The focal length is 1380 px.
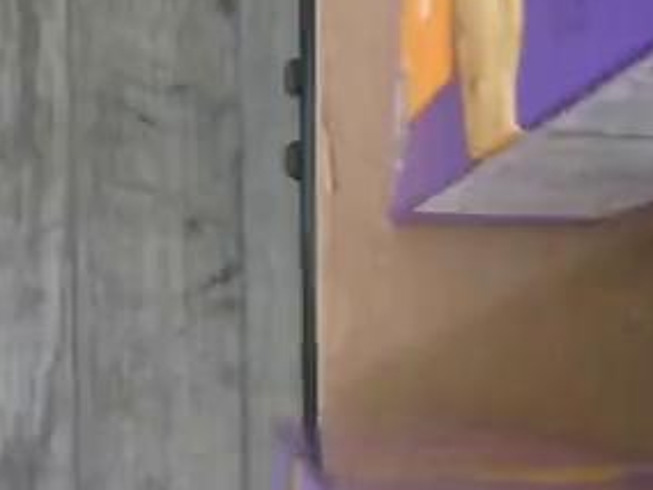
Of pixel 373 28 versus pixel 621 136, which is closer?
pixel 621 136

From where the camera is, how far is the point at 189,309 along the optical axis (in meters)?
0.386

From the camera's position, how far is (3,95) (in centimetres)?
38.5

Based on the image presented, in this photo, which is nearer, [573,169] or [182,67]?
[573,169]

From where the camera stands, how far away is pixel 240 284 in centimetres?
38.8

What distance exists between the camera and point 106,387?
382mm

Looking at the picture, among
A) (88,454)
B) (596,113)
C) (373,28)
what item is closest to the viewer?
(596,113)

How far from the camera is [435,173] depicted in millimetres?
259

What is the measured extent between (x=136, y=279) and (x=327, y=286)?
8.2 centimetres

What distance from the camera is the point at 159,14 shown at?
39.1 cm

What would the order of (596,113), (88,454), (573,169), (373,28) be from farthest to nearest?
(88,454) → (373,28) → (573,169) → (596,113)

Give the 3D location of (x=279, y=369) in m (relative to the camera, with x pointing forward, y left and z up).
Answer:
(0.387, 0.013, -0.035)

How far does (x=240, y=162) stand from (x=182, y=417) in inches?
2.88

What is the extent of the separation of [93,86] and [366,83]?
0.097 metres

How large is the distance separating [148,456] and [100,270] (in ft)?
0.177

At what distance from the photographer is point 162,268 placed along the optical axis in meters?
0.386

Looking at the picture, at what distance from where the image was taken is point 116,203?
0.386 m

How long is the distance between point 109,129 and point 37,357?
67 mm

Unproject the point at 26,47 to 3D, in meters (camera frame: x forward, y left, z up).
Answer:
(0.386, 0.083, 0.055)

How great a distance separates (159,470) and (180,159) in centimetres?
8.7

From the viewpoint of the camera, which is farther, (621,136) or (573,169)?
(573,169)

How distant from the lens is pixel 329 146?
32.4 centimetres

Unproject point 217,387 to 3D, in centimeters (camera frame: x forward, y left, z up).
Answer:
(38.5, 3.0, -4.0)
